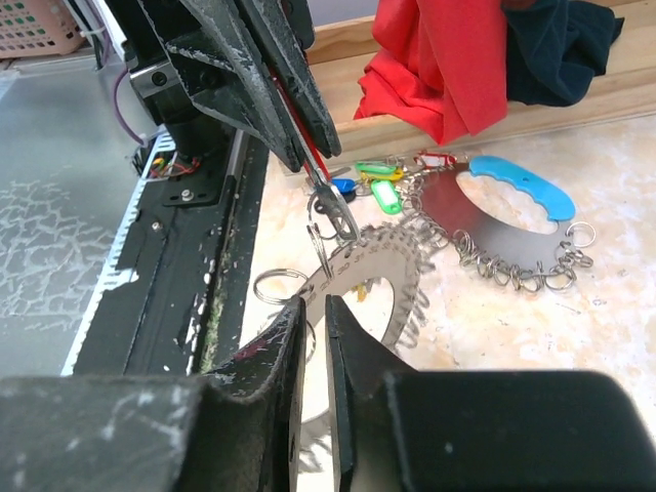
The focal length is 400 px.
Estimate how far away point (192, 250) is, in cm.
43.2
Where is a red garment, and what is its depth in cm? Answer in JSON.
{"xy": [461, 51], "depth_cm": 32.6}
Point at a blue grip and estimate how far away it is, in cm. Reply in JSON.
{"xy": [559, 205], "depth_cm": 38.8}
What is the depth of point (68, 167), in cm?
54.9
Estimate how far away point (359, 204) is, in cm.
43.4
